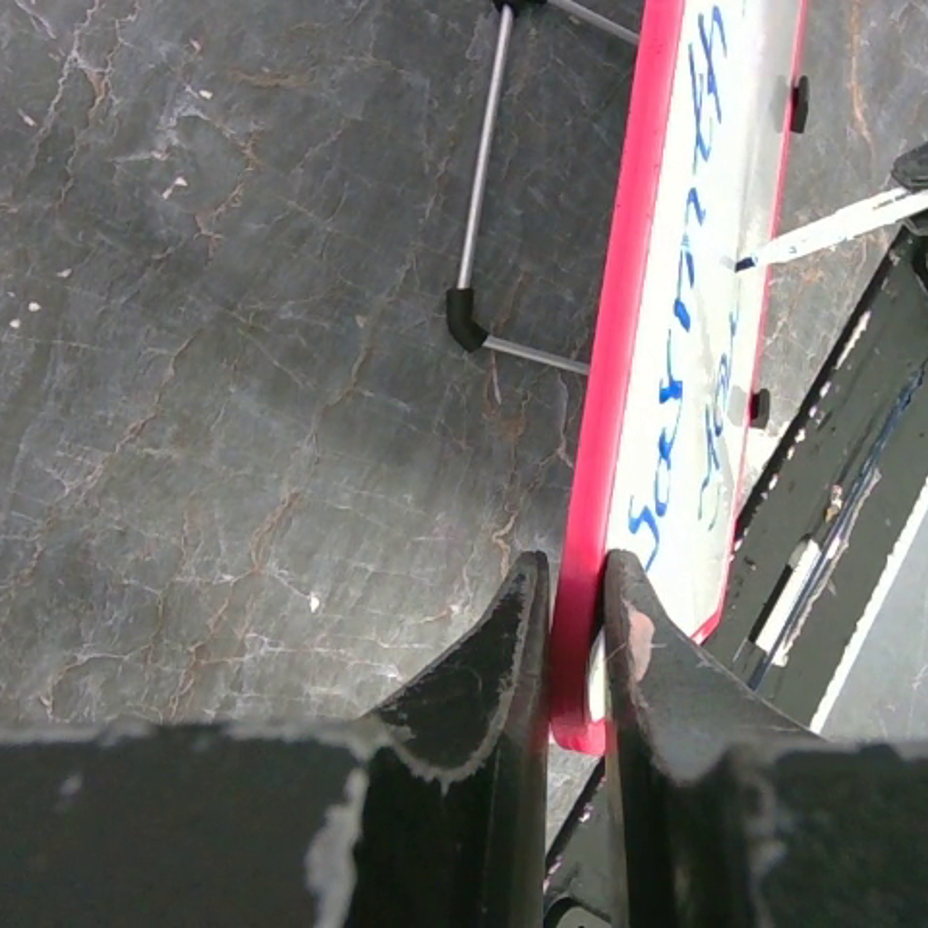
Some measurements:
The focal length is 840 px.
How far must the jaws travel forward to reach the level of the marker at 890,207? Measure in cm. No need to be exact. Write numbers in words. Fourteen centimetres.
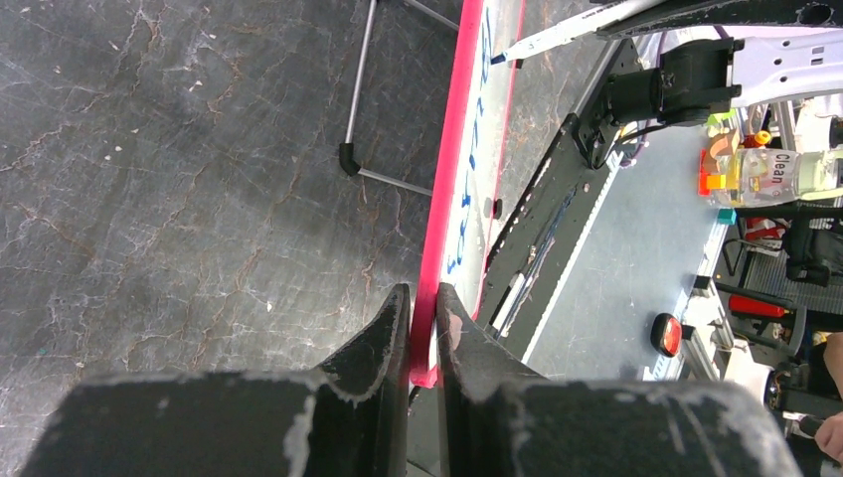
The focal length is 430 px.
How far must the jaws travel forward to reach the level of the white marker at 584,24? Measure in cm. No need to be exact. Write numbers in words. Twelve centimetres.
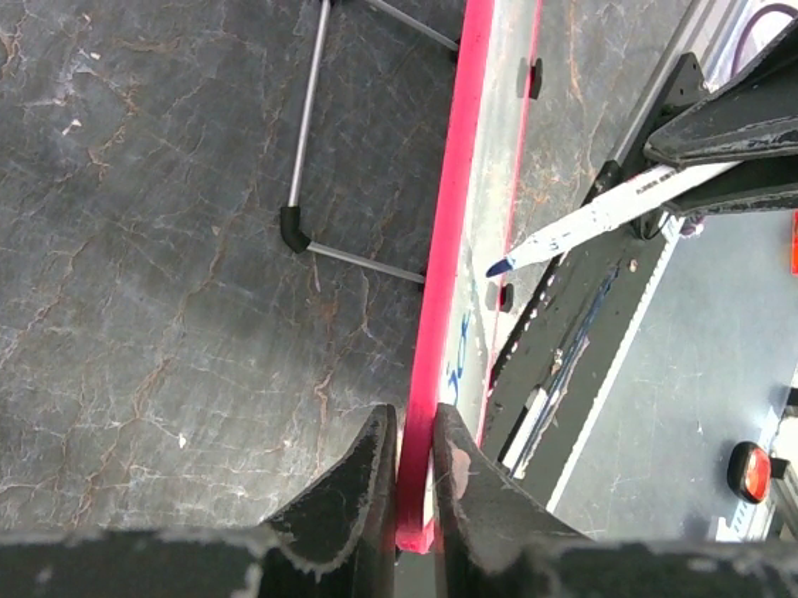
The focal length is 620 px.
How far must the jaws travel forward to reach the level of the white marker at 639,194? Measure in cm. No need to be exact. Write numbers in words. Six centimetres.
